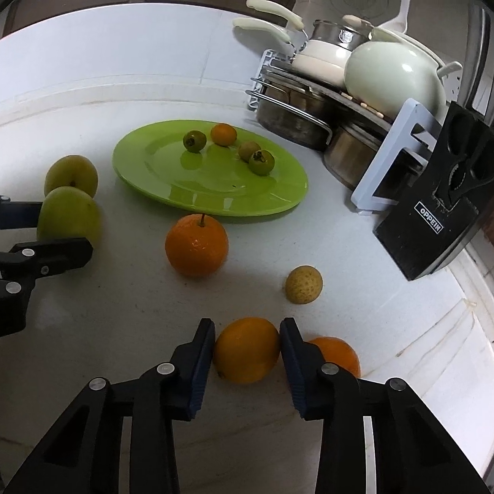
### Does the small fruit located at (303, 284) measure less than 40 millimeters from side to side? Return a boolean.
true

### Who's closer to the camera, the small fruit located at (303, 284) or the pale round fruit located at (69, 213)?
pale round fruit

